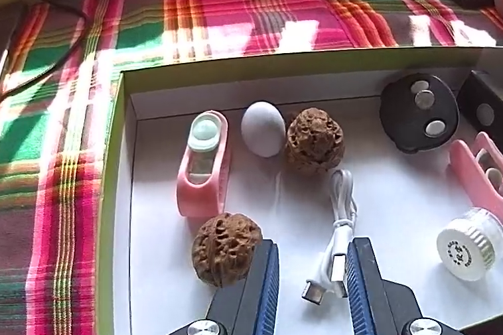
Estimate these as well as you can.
<question>Starting above the white egg at (262, 127), does the gripper need to move right in the image to reach the white jar at (470, 246)?</question>
<answer>Yes.</answer>
<question>If the photo were flipped upside down, which of the white jar at (470, 246) or the black round disc at (418, 114) would end up nearer the bottom edge?</question>
<answer>The black round disc.</answer>
<question>Quick one: tapping the white jar at (470, 246) to move it nearer the white egg at (262, 127). right or left side, as seen in the image?</question>
<answer>Right.</answer>
<question>After a pan to centre the black round disc at (418, 114) that stops halfway, on which side of centre does the black round disc at (418, 114) remain, right or left?</question>
<answer>Right.</answer>
<question>If the camera pans left, will the shallow white tray at (125, 200) drift toward the middle of the frame?</question>
<answer>Yes.</answer>
